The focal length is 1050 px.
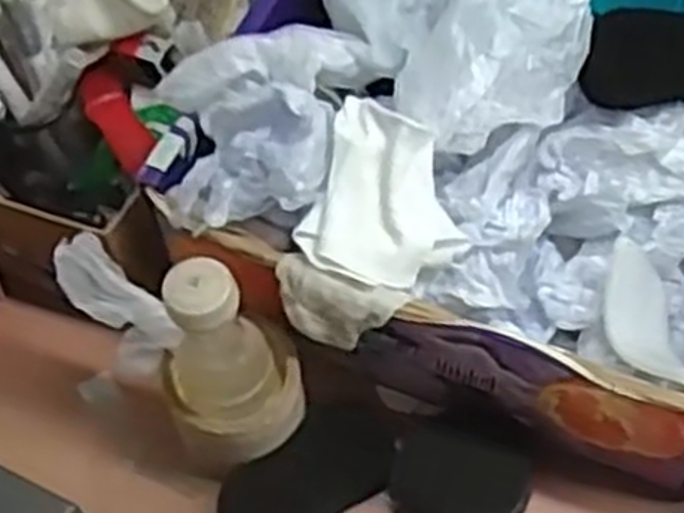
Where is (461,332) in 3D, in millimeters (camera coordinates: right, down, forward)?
(73, 47, 638)

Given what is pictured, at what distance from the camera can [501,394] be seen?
680 mm

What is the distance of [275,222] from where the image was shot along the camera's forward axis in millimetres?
679

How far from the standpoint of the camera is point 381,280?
0.644 metres

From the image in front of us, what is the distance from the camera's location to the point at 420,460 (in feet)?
2.298

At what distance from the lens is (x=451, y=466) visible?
0.695m

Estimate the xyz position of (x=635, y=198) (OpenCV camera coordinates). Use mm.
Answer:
(199, -39, 708)

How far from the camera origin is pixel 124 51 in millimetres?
848

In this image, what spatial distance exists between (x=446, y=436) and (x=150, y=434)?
8.55 inches

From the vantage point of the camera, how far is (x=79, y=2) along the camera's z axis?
0.829m

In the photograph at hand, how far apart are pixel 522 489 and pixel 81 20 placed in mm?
474

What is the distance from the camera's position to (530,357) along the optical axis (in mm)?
627

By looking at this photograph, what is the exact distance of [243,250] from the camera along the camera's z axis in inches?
25.89

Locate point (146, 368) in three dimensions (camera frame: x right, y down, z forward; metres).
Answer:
(-0.123, 0.072, 0.681)

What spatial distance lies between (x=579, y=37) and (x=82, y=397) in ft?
1.384

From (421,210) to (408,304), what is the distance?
59 mm

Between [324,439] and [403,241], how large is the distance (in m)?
0.149

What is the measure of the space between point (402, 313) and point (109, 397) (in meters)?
0.251
